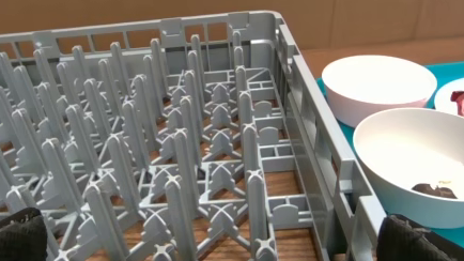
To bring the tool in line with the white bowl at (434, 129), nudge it right.
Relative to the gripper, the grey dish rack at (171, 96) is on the left.
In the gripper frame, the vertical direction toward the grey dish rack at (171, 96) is down.
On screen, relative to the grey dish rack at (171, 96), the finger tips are lower.
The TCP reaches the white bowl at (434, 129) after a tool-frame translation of 0.211 m right, 0.093 m down and 0.214 m forward.
